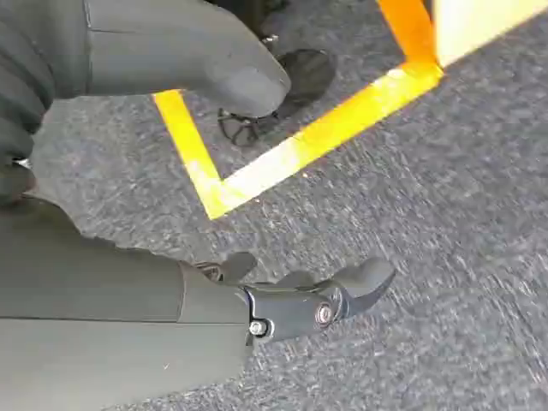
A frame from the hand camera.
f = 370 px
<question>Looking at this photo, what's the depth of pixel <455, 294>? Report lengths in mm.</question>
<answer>I'd say 570 mm.</answer>
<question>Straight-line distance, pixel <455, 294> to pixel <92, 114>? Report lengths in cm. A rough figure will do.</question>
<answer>Estimated: 84 cm.</answer>
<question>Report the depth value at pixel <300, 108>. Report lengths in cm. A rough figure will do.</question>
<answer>Depth: 66 cm.</answer>
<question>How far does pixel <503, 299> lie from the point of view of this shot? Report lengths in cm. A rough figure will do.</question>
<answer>54 cm or so.</answer>
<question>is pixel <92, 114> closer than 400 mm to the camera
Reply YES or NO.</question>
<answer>NO</answer>
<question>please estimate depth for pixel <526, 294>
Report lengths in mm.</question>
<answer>It's 530 mm away.</answer>
